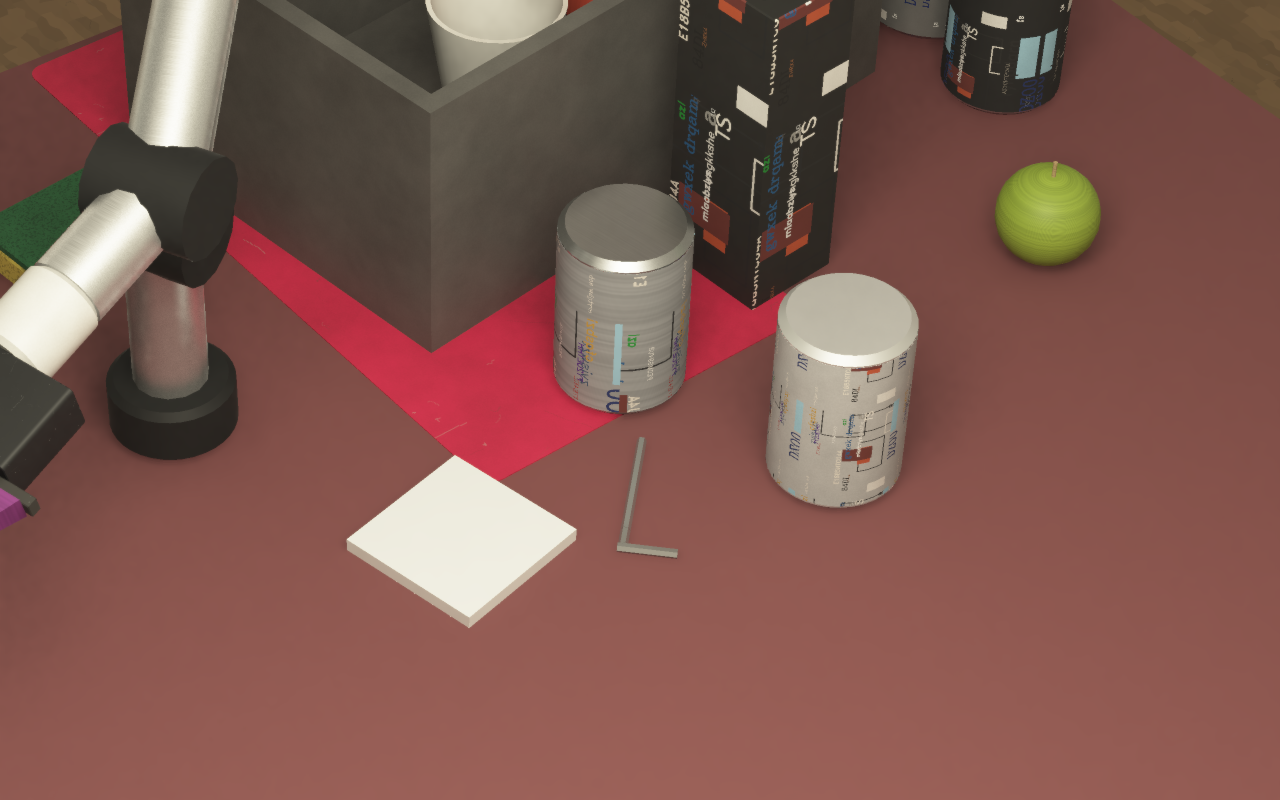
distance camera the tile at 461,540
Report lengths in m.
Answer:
1.80m.
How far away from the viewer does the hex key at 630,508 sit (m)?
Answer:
1.82m.
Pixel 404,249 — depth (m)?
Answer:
1.88m.
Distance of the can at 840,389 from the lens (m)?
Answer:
1.77m.
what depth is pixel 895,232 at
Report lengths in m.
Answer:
2.01m.
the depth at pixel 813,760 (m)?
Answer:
1.70m.
